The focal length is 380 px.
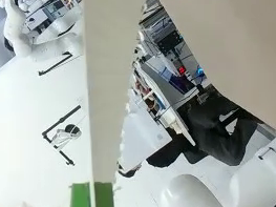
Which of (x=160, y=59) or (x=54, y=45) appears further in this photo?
(x=160, y=59)

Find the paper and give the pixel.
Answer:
[102,43]

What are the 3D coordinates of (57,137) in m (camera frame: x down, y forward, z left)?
(0.270, 3.020, 0.651)

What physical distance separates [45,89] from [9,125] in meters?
0.44

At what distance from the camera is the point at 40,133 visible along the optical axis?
10.031 feet

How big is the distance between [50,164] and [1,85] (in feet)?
2.72

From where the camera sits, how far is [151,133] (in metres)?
2.62

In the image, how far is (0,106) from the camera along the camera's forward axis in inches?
124.18

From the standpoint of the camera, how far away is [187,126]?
8.341 ft

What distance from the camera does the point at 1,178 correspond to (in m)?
3.08

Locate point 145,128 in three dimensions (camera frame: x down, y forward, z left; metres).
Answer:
(0.173, 2.618, -0.051)

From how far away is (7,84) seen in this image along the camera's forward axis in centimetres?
316.9

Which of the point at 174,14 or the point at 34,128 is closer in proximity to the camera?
the point at 174,14

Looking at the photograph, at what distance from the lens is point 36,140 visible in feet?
10.02

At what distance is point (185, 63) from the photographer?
9.712ft

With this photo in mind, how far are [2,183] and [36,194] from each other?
335 mm

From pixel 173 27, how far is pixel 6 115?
1.64 m

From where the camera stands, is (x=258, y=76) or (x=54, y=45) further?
(x=54, y=45)
